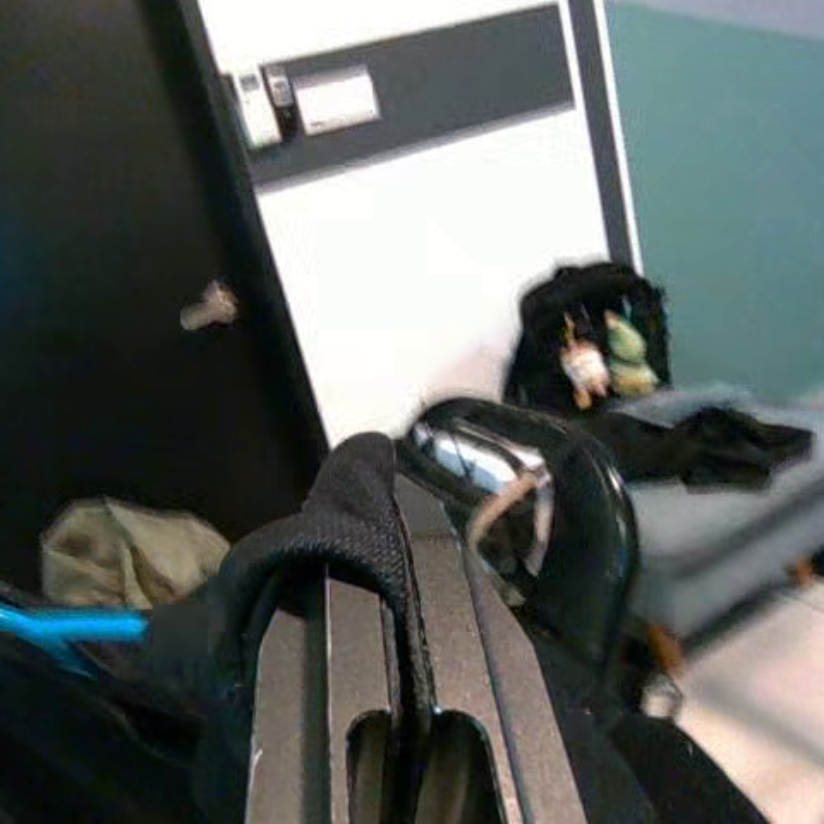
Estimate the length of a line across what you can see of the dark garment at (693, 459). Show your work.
Real size ≈ 11.7 cm
Endpoints: (693, 486), (695, 412)
Size in the image = sqrt((695 - 693)^2 + (486 - 412)^2) = 74 px
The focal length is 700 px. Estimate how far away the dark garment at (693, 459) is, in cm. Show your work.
Distance from the camera = focal length * real size / size in the image = 700 * 11.7 / 74 = 110.7 cm
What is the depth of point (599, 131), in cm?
141.7
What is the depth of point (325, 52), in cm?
124.5
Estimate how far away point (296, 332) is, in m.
1.289
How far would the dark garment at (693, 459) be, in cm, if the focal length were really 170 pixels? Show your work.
Distance from the camera = focal length * real size / size in the image = 170 * 11.7 / 74 = 26.9 cm
